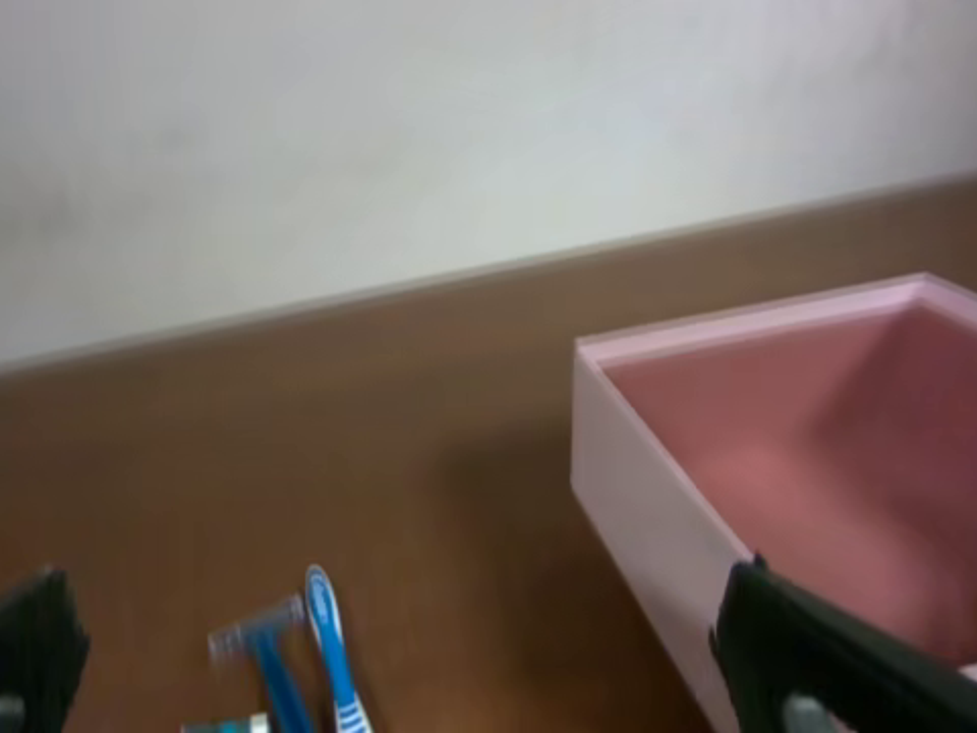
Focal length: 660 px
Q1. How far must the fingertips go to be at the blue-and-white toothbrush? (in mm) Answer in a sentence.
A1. The blue-and-white toothbrush lies roughly 240 millimeters from the fingertips.

